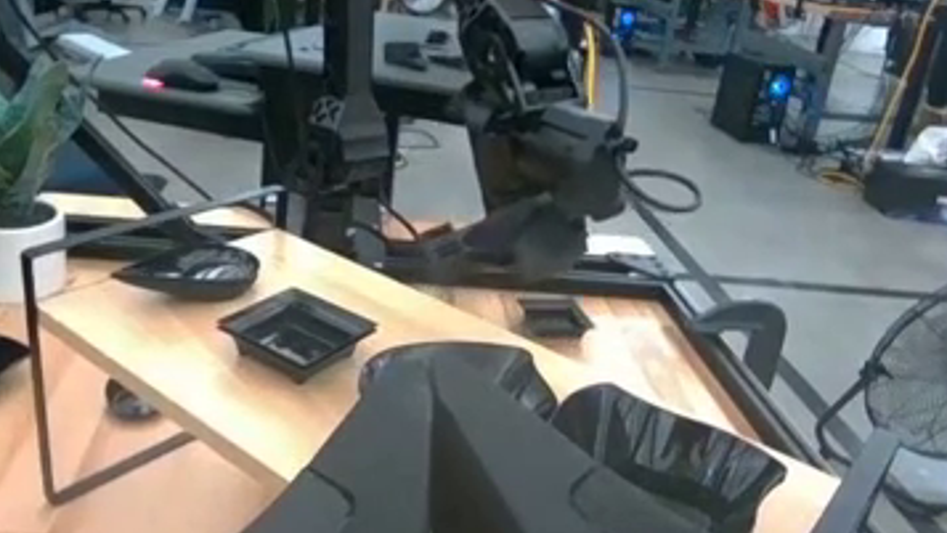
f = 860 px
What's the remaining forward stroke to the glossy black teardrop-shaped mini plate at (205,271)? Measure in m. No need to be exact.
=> It's 0.38 m.
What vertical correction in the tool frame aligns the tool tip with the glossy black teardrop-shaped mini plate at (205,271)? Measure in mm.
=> The gripper should go 138 mm down.
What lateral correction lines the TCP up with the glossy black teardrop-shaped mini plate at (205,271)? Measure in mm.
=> Maybe 96 mm to the left.
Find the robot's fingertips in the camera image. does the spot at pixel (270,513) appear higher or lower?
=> In the camera image, the spot at pixel (270,513) appears lower than the robot's fingertips.
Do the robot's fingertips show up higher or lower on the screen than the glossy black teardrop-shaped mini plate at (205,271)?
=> In the image, the robot's fingertips appear lower than the glossy black teardrop-shaped mini plate at (205,271).
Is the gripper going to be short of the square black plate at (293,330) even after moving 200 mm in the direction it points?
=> Yes.
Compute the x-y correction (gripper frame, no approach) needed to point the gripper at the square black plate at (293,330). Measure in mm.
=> Go 41 mm to the left and 147 mm down.
